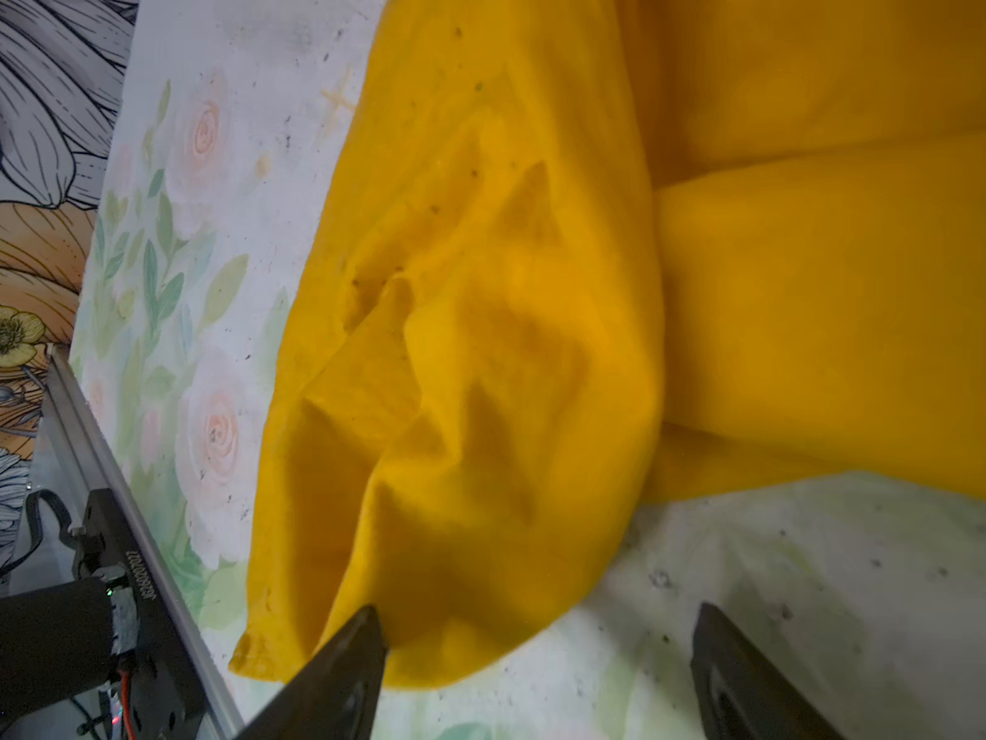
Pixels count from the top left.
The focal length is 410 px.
To center the cloth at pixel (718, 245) on the gripper's axis, what sideways and vertical motion is required, in mm? -> right by 39, up by 74
Along the approach direction, how far must the gripper still advance to reach the cloth, in mm? Leave out the unit. -> 27
